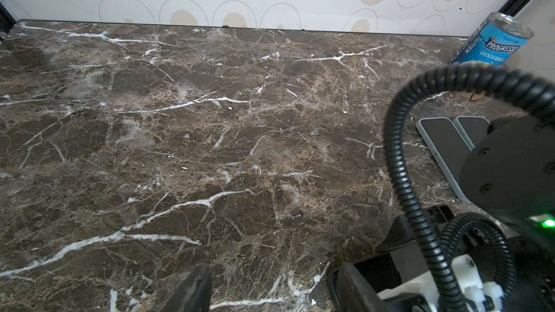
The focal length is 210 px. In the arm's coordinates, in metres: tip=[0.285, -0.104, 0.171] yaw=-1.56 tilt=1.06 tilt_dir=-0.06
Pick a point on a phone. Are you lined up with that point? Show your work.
Phone: at (449, 148)
Spot straight below the gripper: (250, 296)
Gap right in the picture ≈ 0.332 m
Gap up in the picture ≈ 0.203 m
Picture right, in the arm's axes = (cos(yaw), sin(yaw)) = (cos(-1.56), sin(-1.56)) = (0.011, -1.000)
Picture up, in the arm's axes = (-sin(yaw), cos(yaw)) = (1.000, 0.011)
Move = gap right × picture right + gap up × picture up = 0.332 × (0.011, -1.000) + 0.203 × (1.000, 0.011) = (0.207, -0.330) m
Target = tip + move = (0.285, -0.104) + (0.207, -0.330) = (0.492, -0.434) m
Length of the move = √(0.207² + (-0.330)²) = 0.390 m
Lined up (within 0.02 m)? 0.390 ≥ 0.02, so no
